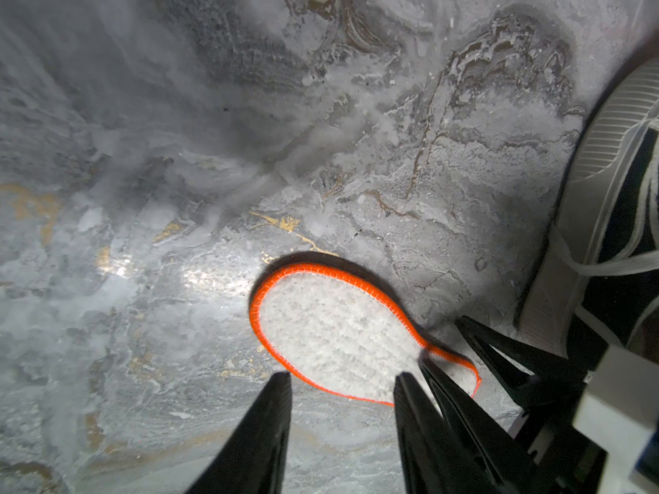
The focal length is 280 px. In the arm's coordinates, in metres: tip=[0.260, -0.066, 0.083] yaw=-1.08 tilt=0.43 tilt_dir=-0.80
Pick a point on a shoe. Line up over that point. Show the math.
Shoe: at (645, 234)
Where the gripper would land: (291, 284)
Error right in the image ≈ 0.238 m
Error up in the image ≈ 0.012 m
Image right, in the arm's axes = (cos(yaw), sin(yaw)) = (cos(-1.08), sin(-1.08)) = (0.471, -0.882)
Image up, in the arm's axes = (-sin(yaw), cos(yaw)) = (0.882, 0.471)
Move = error right * image right + error up * image up = 0.238 * (0.471, -0.882) + 0.012 * (0.882, 0.471) = (0.123, -0.204) m
New position = tip + move = (0.260, -0.066) + (0.123, -0.204) = (0.383, -0.270) m
Length of the move = sqrt(0.123^2 + (-0.204)^2) = 0.238 m
Lined up already (within 0.02 m)? 0.238 >= 0.02, so no
